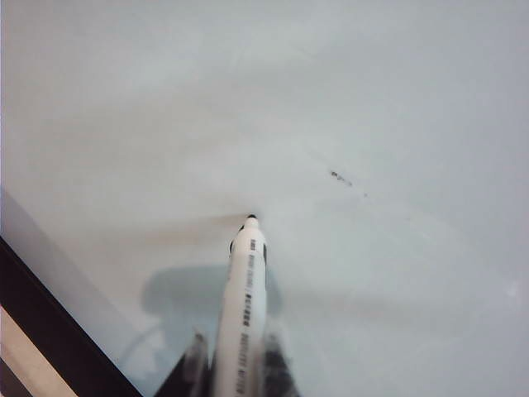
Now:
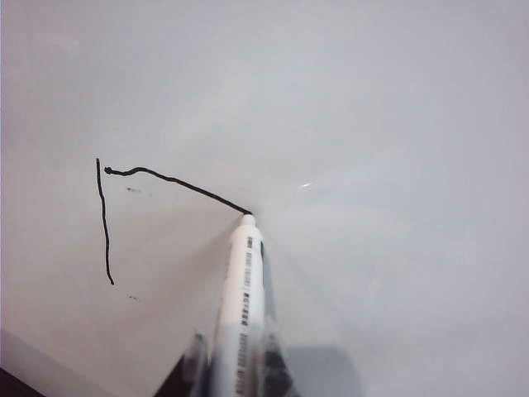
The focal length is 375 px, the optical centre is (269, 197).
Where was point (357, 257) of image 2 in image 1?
out of view
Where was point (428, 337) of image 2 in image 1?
out of view
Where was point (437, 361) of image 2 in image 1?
out of view
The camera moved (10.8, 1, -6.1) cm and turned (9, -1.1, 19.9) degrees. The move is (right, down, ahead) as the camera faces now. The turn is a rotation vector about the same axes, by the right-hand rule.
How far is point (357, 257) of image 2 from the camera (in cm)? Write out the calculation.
Same point in image 1: out of view, so can't triangulate
Depth by eye ~ 17.2 cm
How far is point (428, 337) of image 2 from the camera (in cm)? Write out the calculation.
Same point in image 1: out of view, so can't triangulate
Depth by eye ~ 16.8 cm
